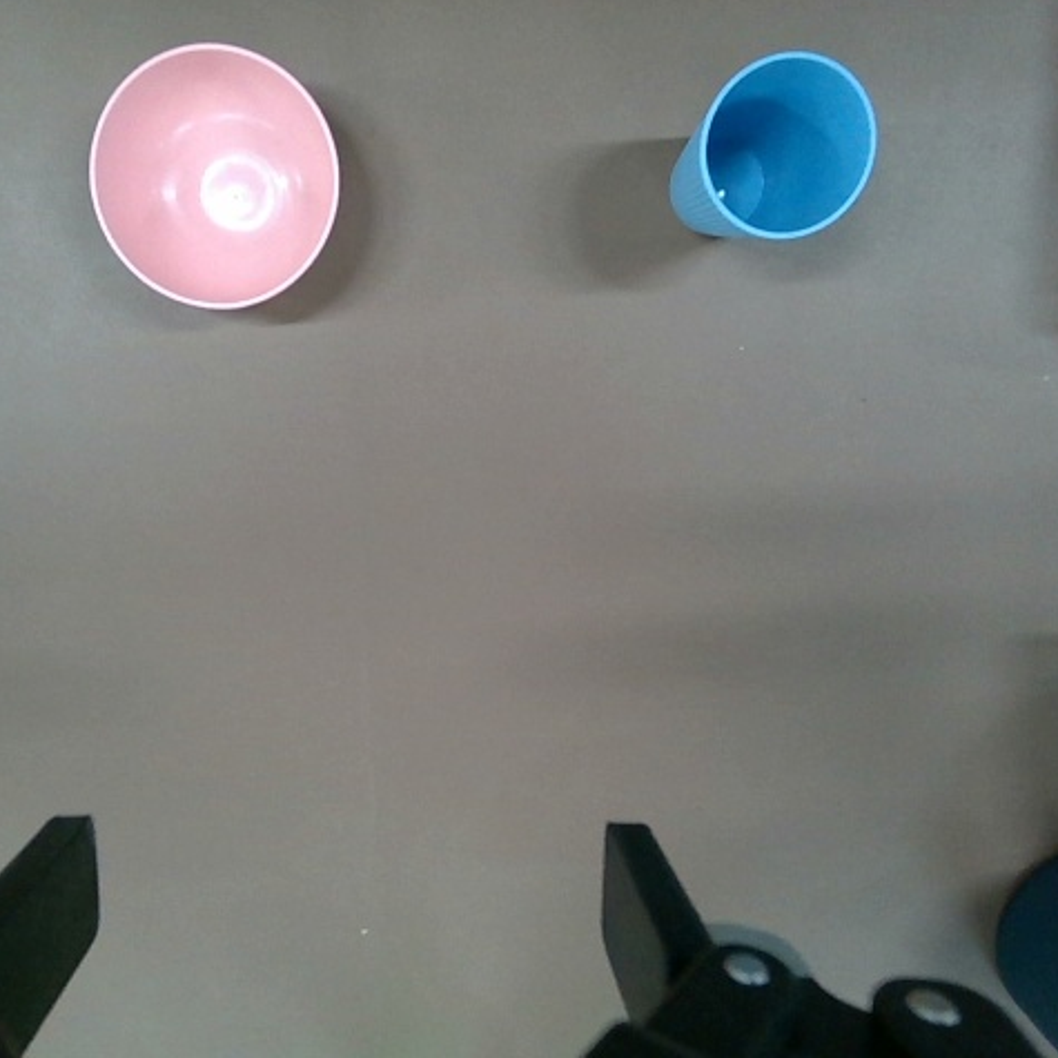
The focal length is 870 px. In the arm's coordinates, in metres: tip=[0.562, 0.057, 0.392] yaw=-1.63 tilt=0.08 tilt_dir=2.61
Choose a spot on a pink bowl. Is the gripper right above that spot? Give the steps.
Pink bowl: at (214, 172)
Where the gripper would land: (413, 507)
Error right in the picture: about -0.112 m
Error up in the picture: about 0.202 m
Picture right, in the arm's axes = (cos(yaw), sin(yaw)) = (cos(-1.63), sin(-1.63)) = (-0.059, -0.998)
Picture up, in the arm's axes = (-sin(yaw), cos(yaw)) = (0.998, -0.059)
Move = error right * picture right + error up * picture up = -0.112 * (-0.059, -0.998) + 0.202 * (0.998, -0.059) = (0.208, 0.100) m
New position = tip + move = (0.562, 0.057) + (0.208, 0.100) = (0.770, 0.157) m
Distance to move = sqrt(0.208^2 + 0.100^2) = 0.231 m
Lined up (within 0.02 m)? 0.231 >= 0.02, so no
